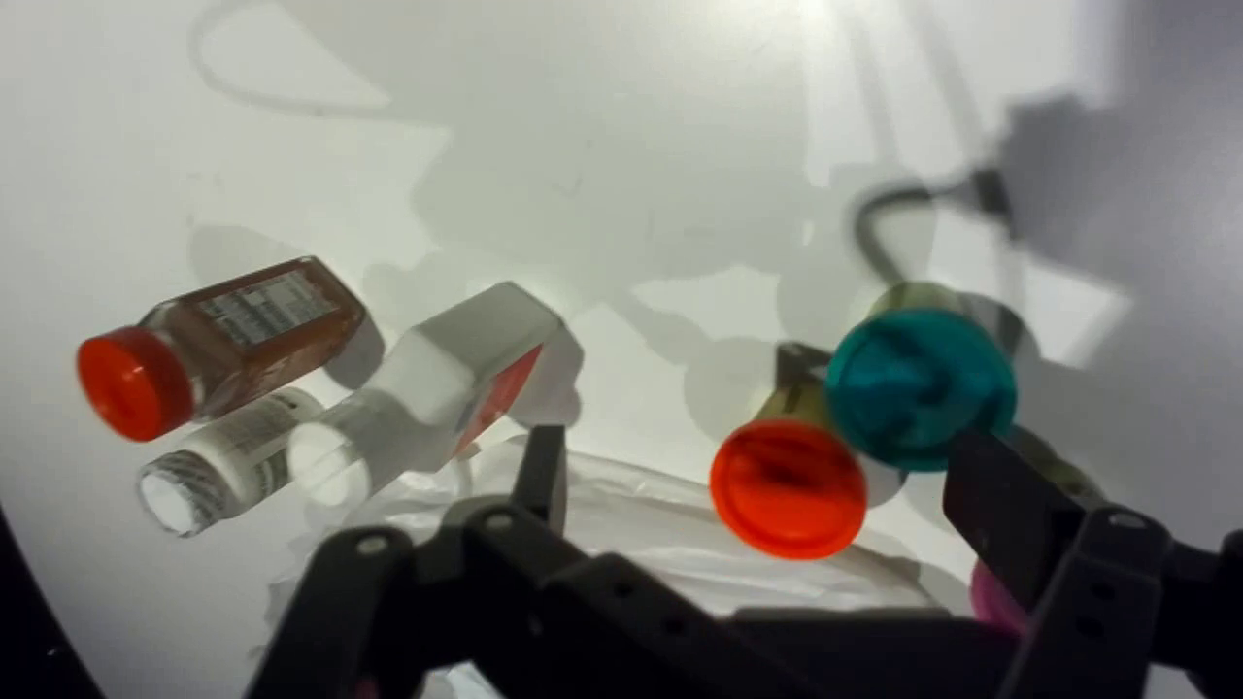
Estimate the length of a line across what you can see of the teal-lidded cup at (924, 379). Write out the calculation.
Physical size ≈ 5.0 cm
Edge pixels: (846, 440), (985, 332)
Apparent size = sqrt((985 - 846)^2 + (440 - 332)^2) = 176 px
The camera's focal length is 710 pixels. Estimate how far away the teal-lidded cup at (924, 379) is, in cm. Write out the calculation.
Distance from the camera = focal length * physical size / apparent size = 710 * 5.0 / 176 = 20.2 cm
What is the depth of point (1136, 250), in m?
0.216
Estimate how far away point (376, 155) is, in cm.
31.0
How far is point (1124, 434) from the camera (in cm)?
23.8
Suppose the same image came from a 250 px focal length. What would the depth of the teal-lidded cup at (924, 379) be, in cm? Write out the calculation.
Distance from the camera = focal length * physical size / apparent size = 250 * 5.0 / 176 = 7.1 cm
